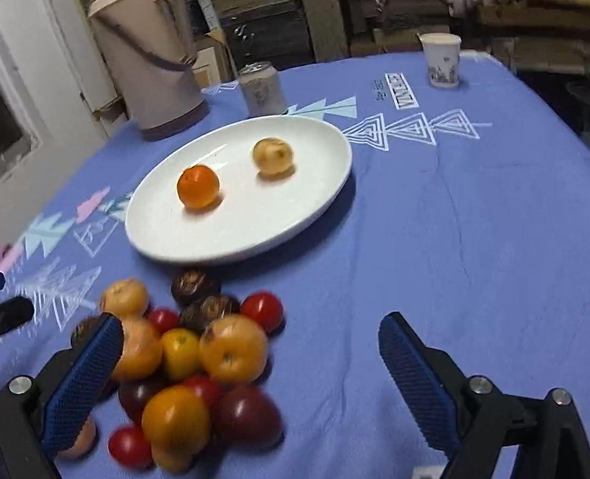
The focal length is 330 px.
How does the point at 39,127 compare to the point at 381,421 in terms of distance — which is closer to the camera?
the point at 381,421

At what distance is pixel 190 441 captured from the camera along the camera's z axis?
14.4 cm

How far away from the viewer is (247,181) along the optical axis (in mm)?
374

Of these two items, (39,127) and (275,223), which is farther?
(39,127)

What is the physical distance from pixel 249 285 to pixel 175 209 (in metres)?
0.16

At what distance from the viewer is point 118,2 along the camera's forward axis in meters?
0.41

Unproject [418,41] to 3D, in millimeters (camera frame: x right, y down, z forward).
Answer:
(565, -837, 1170)

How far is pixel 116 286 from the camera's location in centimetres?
25.5

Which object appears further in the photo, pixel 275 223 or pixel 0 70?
pixel 0 70

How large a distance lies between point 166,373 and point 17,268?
1.265 feet

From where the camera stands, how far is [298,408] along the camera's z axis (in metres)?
0.18

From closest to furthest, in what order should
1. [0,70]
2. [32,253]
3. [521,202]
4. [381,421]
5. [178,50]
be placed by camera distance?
[381,421], [521,202], [32,253], [178,50], [0,70]

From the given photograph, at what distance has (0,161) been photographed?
3.272 feet

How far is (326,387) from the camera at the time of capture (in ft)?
0.63

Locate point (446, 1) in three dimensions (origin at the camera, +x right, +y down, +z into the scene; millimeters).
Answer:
(666, -947, 985)

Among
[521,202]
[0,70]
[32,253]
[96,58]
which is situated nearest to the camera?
[521,202]

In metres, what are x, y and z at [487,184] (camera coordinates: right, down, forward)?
(0.195, -0.052, 0.286)

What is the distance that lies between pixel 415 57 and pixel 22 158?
61.35 inches

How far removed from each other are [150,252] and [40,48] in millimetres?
1571

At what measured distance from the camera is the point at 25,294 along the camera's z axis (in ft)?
1.06

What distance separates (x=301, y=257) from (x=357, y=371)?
4.47 inches

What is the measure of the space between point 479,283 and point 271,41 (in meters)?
1.48

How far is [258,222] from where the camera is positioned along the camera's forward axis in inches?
12.42
